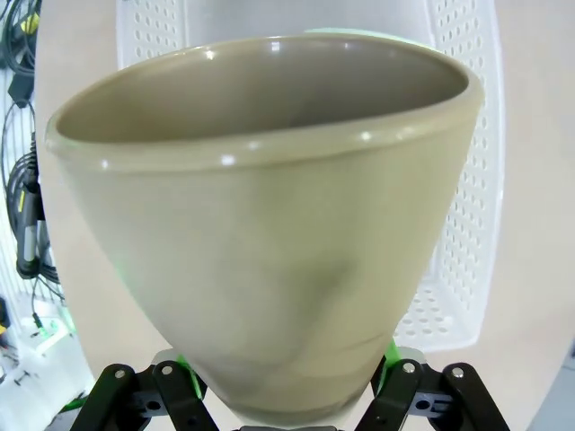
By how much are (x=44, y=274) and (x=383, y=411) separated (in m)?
0.637

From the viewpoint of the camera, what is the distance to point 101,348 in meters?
0.328

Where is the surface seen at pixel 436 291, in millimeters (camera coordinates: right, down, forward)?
(117, 51, 239)

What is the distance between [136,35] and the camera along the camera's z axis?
0.216 m

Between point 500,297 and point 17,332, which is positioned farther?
point 17,332

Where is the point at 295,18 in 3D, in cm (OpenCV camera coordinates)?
(0.4, -15.5, 20.6)

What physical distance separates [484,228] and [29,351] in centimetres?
70.1

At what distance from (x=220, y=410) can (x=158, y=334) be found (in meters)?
0.117

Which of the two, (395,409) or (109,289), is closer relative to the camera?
(395,409)

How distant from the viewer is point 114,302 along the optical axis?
30.2 centimetres

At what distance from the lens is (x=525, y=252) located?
0.764ft

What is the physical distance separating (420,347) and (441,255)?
8.0cm

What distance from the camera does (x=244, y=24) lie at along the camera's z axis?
0.694 ft

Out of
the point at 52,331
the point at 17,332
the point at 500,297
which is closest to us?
the point at 500,297

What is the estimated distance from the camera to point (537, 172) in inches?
8.36

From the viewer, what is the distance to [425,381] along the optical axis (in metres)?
0.090

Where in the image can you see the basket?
[478,187]

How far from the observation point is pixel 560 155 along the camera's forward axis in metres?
0.204
